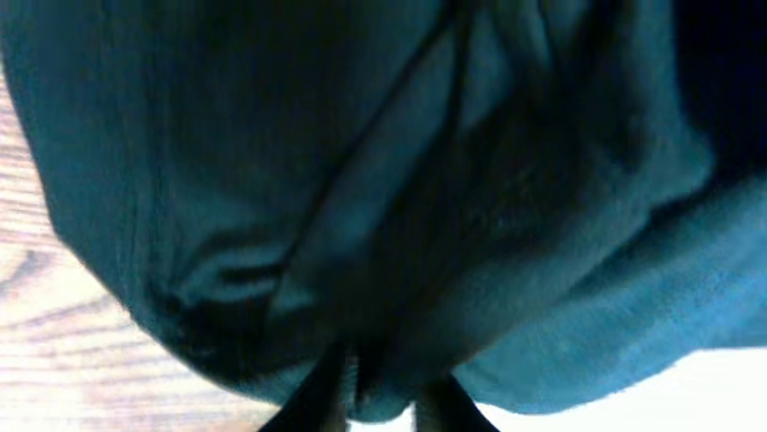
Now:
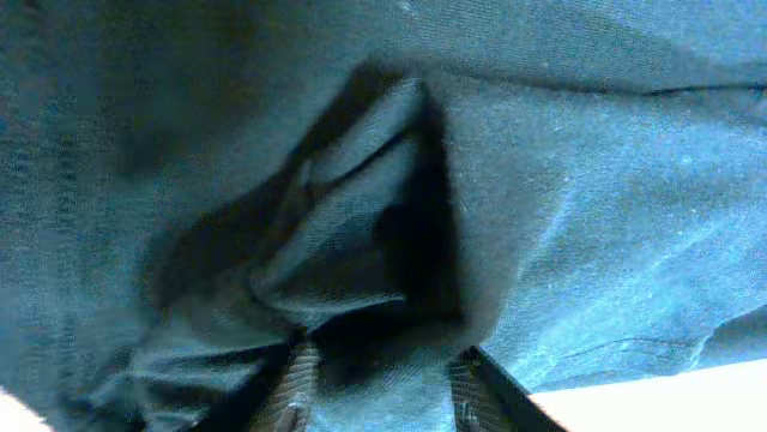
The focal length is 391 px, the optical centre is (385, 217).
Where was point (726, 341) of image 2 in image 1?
out of view
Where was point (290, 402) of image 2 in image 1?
on the gripper
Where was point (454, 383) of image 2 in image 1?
on the gripper
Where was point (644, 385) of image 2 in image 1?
out of view
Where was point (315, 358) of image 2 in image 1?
on the gripper
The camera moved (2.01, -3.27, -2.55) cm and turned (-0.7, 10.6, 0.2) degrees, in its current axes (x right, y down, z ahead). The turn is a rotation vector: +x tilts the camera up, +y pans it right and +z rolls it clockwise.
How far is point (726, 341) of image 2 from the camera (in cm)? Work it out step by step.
Same point in image 1: out of view, so can't triangulate
Depth by eye ~ 17.6 cm
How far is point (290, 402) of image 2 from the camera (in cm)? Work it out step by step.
Same point in image 1: it moves with the camera, so can't triangulate
Depth by eye ~ 7.4 cm
